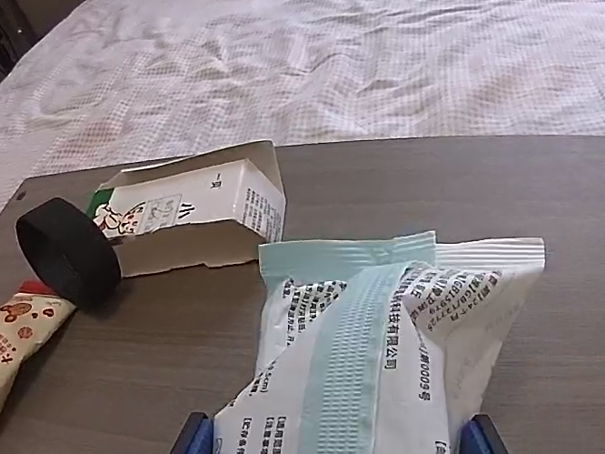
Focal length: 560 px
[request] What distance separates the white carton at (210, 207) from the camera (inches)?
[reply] Around 8.6 inches
